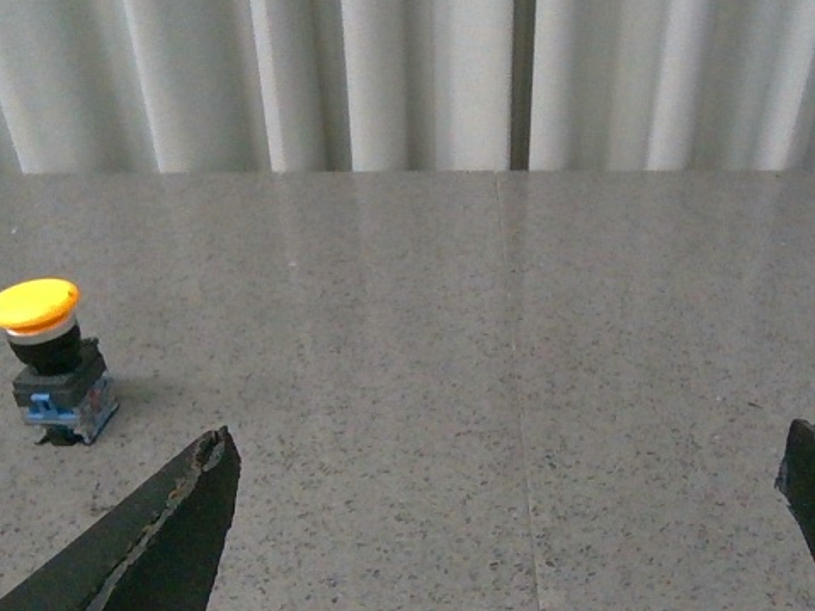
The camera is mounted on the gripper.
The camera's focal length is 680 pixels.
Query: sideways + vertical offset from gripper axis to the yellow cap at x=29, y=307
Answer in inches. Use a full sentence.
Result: The in-plane displacement from the gripper axis to the yellow cap at x=29, y=307 amounts to 7.5in left and 3.4in down.
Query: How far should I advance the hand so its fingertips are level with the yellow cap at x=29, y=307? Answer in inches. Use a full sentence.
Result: Only counting the approach direction, the yellow cap at x=29, y=307 is forward of the fingertip plane by 7.1in.
